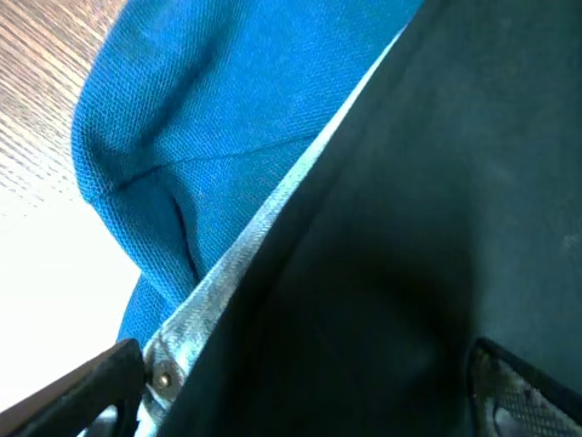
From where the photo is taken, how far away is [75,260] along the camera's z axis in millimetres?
141

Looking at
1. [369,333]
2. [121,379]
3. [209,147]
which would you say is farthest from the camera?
[209,147]

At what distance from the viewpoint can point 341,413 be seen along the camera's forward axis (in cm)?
11.1

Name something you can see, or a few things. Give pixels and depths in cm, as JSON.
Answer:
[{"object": "black cloth", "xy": [468, 219], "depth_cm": 11.7}]

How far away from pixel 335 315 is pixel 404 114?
0.064 meters

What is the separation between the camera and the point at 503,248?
118 mm

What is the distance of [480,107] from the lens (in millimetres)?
122

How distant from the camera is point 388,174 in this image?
0.116m

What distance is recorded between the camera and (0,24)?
0.436ft

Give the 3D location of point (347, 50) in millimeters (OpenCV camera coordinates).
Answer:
(19, -55, 128)

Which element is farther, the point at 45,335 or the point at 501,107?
the point at 45,335

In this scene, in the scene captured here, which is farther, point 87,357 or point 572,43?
point 87,357

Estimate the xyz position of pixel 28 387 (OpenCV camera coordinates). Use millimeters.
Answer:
(-95, 61, 146)

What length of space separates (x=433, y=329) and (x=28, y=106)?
14.9 cm

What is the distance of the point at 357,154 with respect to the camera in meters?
0.117

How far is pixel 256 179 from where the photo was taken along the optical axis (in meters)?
0.130

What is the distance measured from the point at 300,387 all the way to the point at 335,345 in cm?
1.5

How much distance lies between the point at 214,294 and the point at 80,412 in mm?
39
